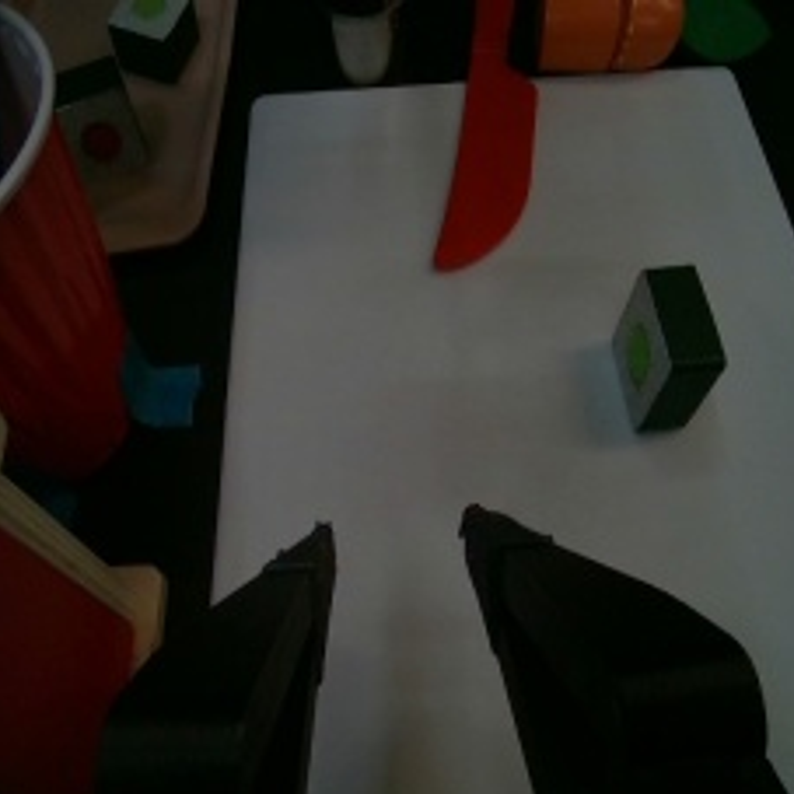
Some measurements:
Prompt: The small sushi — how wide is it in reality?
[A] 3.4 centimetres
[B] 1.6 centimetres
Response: A

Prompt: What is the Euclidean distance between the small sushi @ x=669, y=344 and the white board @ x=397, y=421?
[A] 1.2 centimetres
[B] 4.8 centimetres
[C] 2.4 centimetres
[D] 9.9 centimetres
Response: D

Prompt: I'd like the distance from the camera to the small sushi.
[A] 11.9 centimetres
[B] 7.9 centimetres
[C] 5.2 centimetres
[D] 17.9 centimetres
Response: D

